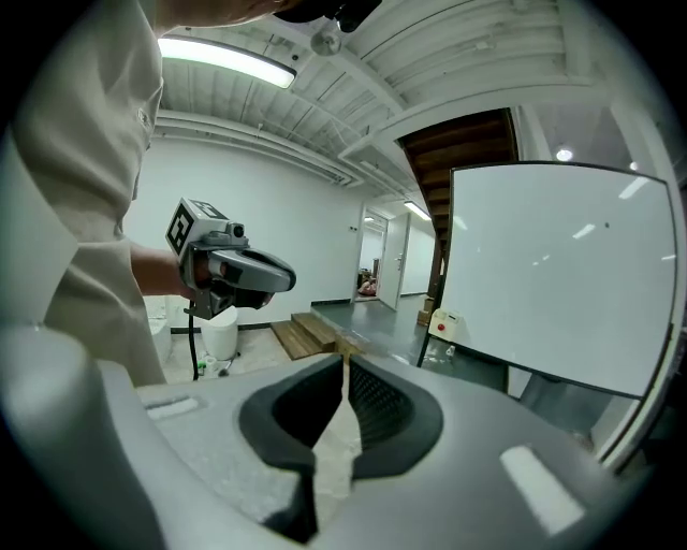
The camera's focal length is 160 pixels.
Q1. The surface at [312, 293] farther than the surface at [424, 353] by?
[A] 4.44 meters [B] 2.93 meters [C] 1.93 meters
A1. C

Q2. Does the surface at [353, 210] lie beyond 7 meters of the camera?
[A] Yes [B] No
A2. B

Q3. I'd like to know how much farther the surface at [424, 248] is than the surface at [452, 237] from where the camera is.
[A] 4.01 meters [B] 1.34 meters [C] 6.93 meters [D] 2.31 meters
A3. A

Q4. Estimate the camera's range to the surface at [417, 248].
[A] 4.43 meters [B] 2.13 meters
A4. A

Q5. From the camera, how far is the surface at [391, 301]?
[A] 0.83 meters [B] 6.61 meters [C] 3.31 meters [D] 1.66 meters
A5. C

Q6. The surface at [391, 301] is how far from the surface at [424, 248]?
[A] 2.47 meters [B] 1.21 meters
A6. A

